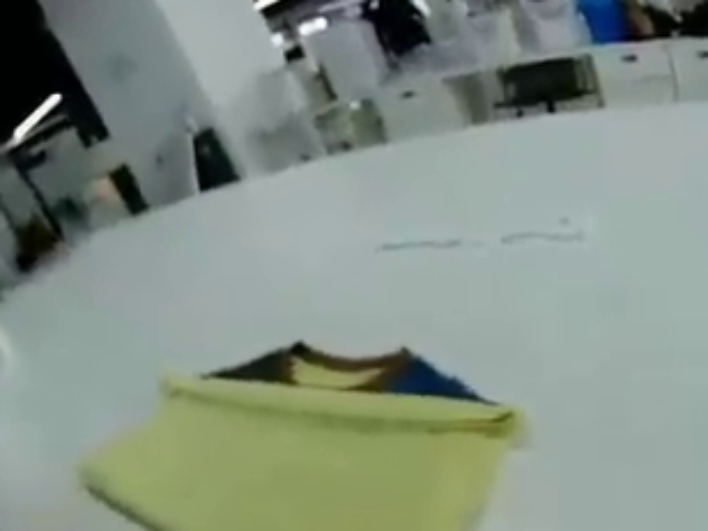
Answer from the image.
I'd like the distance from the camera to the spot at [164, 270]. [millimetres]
966 millimetres
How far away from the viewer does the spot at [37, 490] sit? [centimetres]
41.4 centimetres
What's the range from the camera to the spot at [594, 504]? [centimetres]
24.6 centimetres
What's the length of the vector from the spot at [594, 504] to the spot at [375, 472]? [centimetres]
15.3 centimetres
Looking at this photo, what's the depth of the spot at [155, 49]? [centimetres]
280.2 centimetres
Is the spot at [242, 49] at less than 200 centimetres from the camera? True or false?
false
